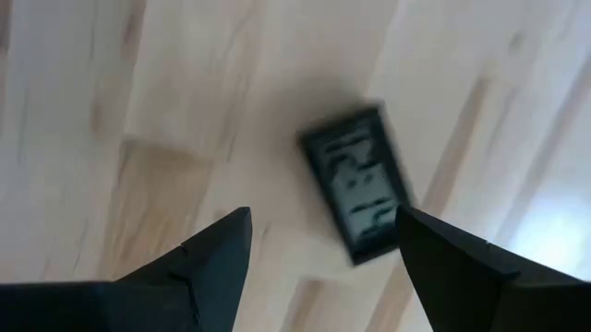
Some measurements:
The surface at 365,61 lies at roughly 0.121 meters from the camera.
The surface at 513,26 lies at roughly 0.122 meters from the camera.
From the lens, the surface at 459,59 is about 0.124 meters away.
From the look of it, the surface at 447,225 is 0.087 meters from the camera.
Measured from the camera, the surface at 101,248 is 0.131 meters away.
The surface at 515,94 appears at a camera distance of 0.129 meters.
In this image, the depth of the surface at 48,132 is roughly 0.117 meters.
Between the surface at 101,248 and the surface at 515,94, the distance is 0.194 meters.
